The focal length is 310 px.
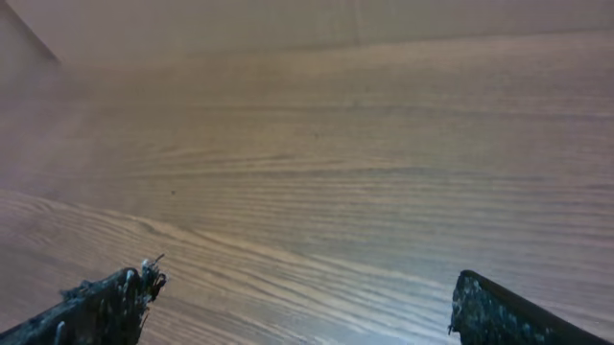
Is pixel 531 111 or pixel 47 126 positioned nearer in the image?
pixel 531 111

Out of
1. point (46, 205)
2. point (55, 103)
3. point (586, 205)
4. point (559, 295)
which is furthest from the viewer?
point (55, 103)

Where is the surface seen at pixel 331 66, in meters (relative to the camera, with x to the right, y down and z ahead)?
(0.043, -0.167, 0.496)

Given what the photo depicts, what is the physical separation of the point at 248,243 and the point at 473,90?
12.86 inches

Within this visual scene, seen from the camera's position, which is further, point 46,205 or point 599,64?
point 46,205

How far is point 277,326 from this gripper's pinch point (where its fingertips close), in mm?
197

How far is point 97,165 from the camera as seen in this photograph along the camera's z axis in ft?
1.586

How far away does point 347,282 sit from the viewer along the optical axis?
0.898 ft

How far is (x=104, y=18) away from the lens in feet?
2.171

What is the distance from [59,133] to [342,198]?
1.856 ft

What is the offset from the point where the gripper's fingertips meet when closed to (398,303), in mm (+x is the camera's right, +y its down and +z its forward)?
(77, 73, 158)

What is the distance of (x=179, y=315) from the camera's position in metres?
0.293

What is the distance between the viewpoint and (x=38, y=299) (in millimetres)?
345

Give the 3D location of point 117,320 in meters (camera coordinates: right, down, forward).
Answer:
(-0.047, 0.037, 0.077)

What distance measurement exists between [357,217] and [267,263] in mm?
100

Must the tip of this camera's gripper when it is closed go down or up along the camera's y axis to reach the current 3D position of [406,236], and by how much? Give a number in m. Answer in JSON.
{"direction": "down", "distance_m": 0.026}

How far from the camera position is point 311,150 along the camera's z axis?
0.388 meters

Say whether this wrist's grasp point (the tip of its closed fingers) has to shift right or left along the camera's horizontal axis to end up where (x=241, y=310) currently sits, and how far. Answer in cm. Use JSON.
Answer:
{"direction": "left", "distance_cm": 5.7}

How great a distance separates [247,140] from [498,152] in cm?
30.0

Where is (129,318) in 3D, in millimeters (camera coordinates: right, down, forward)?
(-47, 39, 82)

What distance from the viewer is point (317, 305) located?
268mm

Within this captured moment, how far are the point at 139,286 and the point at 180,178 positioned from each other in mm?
349

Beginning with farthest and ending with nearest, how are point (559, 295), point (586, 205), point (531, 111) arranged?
point (531, 111), point (586, 205), point (559, 295)

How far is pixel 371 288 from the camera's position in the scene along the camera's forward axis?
0.871 ft

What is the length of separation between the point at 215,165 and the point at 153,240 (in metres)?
0.118

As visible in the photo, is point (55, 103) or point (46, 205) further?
point (55, 103)

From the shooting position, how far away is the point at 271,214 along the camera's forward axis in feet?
1.120
